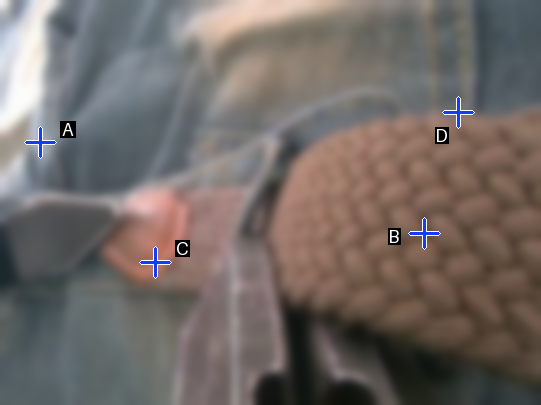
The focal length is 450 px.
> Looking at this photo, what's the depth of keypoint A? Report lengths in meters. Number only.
0.220
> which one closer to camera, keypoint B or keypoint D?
keypoint B
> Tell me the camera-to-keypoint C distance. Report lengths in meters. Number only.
0.128
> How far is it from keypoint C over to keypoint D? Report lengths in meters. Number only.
0.087
